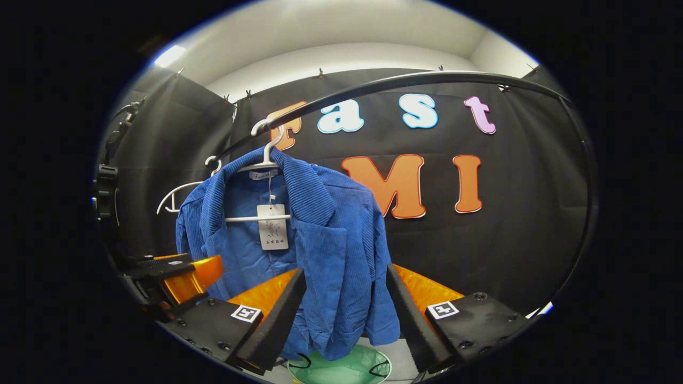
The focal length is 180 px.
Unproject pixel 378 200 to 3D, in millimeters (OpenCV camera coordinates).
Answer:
(164, 22, 763)

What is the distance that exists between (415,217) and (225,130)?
1311 millimetres

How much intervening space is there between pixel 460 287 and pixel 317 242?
0.944 meters

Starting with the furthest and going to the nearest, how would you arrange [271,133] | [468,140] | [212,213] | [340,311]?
[271,133] > [468,140] > [340,311] > [212,213]

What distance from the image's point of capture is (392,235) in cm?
74.8

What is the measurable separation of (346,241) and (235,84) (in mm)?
1621

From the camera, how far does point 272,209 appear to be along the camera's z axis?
0.976ft

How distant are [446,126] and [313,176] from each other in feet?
2.621

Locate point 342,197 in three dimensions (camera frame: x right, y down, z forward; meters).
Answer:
(0.000, 0.003, 0.313)

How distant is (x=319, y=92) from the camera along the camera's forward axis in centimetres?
83.1

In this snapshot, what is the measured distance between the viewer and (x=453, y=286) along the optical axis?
66.7cm

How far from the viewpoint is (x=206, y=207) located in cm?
23.2

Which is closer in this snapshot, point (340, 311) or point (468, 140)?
point (340, 311)

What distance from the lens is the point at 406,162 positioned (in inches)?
29.20

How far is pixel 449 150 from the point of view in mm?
692

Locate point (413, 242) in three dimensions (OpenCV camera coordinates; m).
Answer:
(0.332, 0.250, 0.729)

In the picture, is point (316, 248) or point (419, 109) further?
point (419, 109)

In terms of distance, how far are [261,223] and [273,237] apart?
0.039 m

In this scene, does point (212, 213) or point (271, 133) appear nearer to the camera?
point (212, 213)

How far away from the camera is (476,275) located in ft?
2.076

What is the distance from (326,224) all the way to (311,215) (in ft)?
0.112

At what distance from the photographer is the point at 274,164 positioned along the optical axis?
0.288 meters

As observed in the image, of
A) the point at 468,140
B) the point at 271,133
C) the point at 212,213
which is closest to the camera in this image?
the point at 212,213
